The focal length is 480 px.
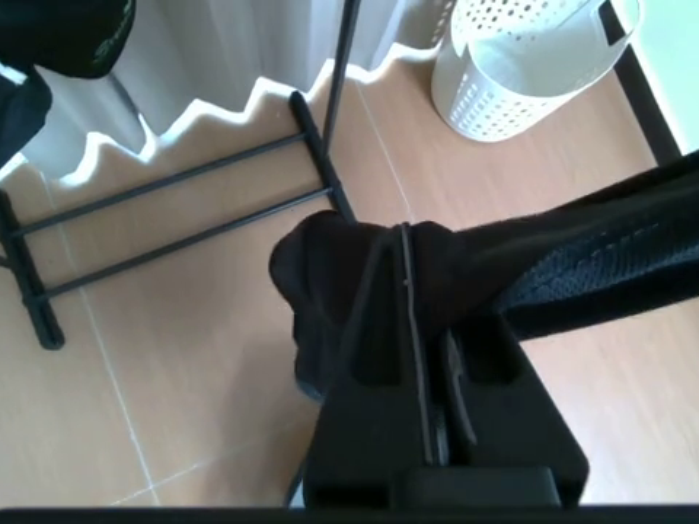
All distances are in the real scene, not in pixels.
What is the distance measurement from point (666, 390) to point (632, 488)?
0.280 m

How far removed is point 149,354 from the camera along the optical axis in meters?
1.135

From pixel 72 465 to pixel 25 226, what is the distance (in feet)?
1.817

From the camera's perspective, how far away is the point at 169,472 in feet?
3.572

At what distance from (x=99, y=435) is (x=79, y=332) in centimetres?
23.8

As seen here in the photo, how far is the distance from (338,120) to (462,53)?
0.383 metres

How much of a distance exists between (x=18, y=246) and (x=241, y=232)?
1.617 feet

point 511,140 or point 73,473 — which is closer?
point 73,473

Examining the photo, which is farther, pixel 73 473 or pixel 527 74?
pixel 527 74

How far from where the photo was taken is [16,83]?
1.560 ft

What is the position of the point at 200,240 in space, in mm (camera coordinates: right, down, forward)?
(-366, -53, 1199)

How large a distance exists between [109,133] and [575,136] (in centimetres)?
126.6

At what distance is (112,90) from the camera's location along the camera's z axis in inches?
38.68

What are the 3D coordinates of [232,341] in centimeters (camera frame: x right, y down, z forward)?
(-27.9, 19.0, 116.1)

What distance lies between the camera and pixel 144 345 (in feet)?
3.735

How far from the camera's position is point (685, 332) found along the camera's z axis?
4.241 feet

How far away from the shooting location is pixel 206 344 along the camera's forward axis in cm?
115.3

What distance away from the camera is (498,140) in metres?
1.351

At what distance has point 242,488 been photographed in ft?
3.593

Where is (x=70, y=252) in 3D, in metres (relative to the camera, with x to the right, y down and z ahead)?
(-0.652, -0.023, 1.155)
